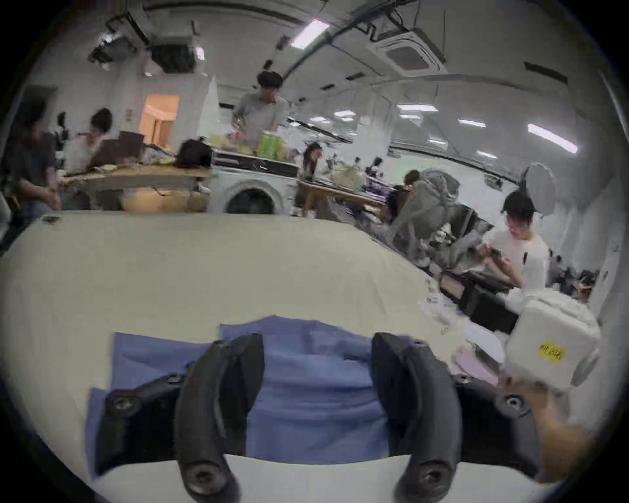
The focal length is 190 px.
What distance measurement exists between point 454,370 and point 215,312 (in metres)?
0.56

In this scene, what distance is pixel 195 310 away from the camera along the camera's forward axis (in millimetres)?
299

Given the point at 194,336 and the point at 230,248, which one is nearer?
the point at 194,336

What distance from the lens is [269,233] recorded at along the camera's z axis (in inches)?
28.82

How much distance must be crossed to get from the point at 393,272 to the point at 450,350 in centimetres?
39.0

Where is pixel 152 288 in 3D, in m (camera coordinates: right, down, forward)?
(-0.343, 0.078, 0.293)

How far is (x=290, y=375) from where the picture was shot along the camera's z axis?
0.24 metres

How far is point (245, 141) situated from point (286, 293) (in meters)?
1.32

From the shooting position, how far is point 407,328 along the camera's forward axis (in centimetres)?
42.0

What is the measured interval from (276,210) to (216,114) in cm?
640.4

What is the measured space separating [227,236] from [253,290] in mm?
301

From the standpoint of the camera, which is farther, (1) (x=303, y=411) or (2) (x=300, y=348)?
(2) (x=300, y=348)

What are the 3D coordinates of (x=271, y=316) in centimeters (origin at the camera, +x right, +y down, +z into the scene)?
(-8.4, 12.5, 34.3)

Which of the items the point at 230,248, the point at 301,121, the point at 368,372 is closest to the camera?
the point at 368,372

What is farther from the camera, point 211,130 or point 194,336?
point 211,130

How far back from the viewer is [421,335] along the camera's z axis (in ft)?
1.33

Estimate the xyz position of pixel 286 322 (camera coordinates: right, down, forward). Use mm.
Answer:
(-55, 135, 341)

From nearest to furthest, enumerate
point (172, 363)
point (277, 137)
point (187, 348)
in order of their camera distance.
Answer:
1. point (172, 363)
2. point (187, 348)
3. point (277, 137)

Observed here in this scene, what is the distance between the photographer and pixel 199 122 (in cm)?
382.6

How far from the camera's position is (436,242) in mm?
1744

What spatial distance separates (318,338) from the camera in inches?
12.84

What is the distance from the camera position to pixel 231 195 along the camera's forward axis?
42.21 inches

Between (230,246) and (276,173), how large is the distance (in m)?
0.76
